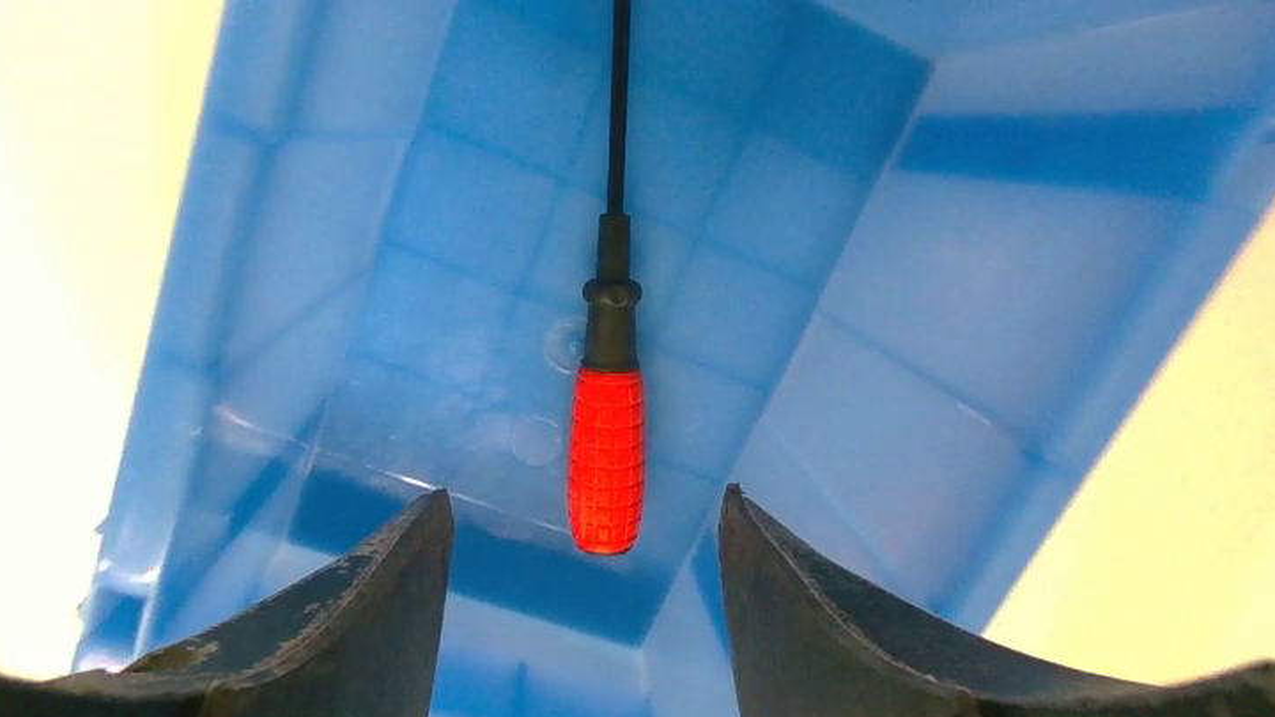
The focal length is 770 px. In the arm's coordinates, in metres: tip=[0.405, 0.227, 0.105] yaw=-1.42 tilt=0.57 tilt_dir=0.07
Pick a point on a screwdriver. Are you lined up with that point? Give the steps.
Screwdriver: at (608, 457)
Spot straight below the gripper: (570, 392)
Offset right in the picture: about 0.010 m
Offset up in the picture: about -0.018 m
Picture right, in the arm's axes = (cos(yaw), sin(yaw)) = (cos(-1.42), sin(-1.42)) = (0.150, -0.989)
Picture up, in the arm's axes = (-sin(yaw), cos(yaw)) = (0.989, 0.150)
Move = offset right * picture right + offset up * picture up = 0.010 * (0.150, -0.989) + (-0.018) * (0.989, 0.150) = (-0.016, -0.013) m
New position = tip + move = (0.405, 0.227) + (-0.016, -0.013) = (0.389, 0.214) m
Distance to move = sqrt((-0.016)^2 + (-0.013)^2) = 0.021 m
Lined up (within 0.02 m)? 0.021 >= 0.02, so no
